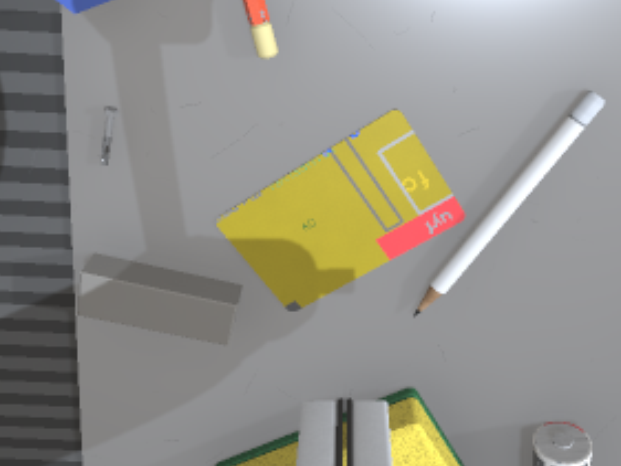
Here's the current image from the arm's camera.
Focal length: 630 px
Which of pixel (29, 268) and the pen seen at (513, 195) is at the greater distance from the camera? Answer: Pixel (29, 268).
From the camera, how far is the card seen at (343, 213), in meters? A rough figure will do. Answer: 0.25 meters.
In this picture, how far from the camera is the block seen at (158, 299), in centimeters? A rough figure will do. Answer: 25 centimeters.
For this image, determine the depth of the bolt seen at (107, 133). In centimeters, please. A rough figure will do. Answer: 23 centimeters.
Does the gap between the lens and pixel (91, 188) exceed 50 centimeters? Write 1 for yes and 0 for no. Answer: 0
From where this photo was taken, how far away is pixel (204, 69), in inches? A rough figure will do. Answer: 9 inches.
